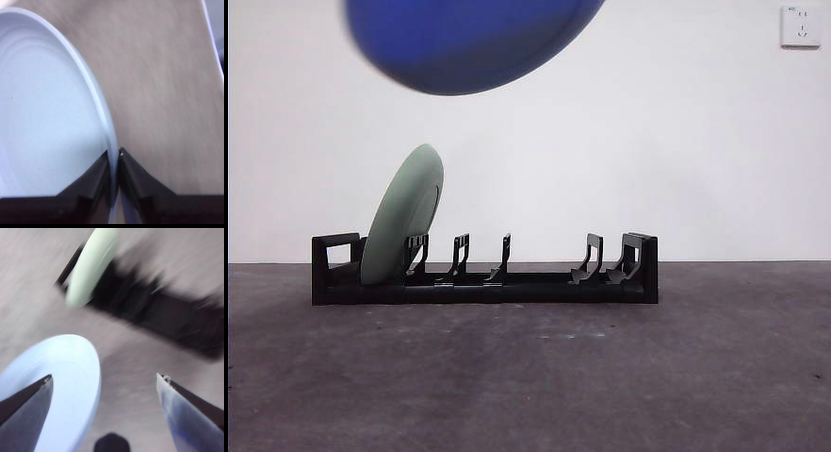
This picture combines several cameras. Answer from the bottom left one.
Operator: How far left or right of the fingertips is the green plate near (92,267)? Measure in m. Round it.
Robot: left by 0.03
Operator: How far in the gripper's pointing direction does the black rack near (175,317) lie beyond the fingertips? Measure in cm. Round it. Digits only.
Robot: 35
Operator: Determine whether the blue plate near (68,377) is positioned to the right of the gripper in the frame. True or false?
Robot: False.
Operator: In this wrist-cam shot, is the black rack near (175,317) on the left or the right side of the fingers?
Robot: right
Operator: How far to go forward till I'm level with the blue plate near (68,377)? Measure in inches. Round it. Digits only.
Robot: 6
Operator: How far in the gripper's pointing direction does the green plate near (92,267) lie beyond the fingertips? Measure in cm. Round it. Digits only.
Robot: 31
